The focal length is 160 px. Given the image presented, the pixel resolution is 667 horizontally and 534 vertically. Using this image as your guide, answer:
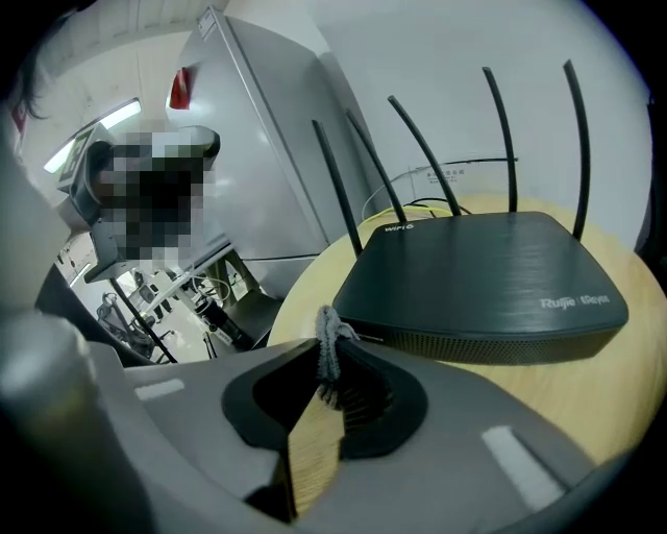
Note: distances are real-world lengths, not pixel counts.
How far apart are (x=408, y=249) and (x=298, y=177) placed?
0.308m

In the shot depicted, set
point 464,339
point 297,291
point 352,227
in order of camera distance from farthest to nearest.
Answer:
point 297,291 → point 352,227 → point 464,339

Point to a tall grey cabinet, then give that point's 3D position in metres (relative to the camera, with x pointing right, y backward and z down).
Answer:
[251,136], at (-0.178, -0.264, -0.279)

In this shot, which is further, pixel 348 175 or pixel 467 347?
pixel 348 175

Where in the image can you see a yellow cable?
(439,210)

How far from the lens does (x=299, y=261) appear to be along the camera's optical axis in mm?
444

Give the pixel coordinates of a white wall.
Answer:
(437,52)

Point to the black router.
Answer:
[484, 275]

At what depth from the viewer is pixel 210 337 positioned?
57.0cm

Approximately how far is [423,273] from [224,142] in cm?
51.6

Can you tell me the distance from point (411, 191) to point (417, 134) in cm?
32.1

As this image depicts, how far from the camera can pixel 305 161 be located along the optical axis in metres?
0.355

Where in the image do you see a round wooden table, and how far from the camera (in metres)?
(309, 285), 0.244 metres

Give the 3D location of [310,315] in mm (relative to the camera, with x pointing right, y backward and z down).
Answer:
(-29, -189, 65)

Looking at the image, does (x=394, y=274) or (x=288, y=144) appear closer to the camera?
(x=394, y=274)

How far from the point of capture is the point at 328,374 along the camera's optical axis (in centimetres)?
9.4

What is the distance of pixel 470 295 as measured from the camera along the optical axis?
0.274 ft

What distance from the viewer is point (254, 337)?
493 millimetres

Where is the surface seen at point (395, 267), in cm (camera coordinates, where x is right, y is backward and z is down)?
(5.7, -13.7, 0.4)

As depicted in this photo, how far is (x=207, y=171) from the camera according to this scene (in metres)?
0.118

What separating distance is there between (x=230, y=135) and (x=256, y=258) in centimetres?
42.0

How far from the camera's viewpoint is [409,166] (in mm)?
389
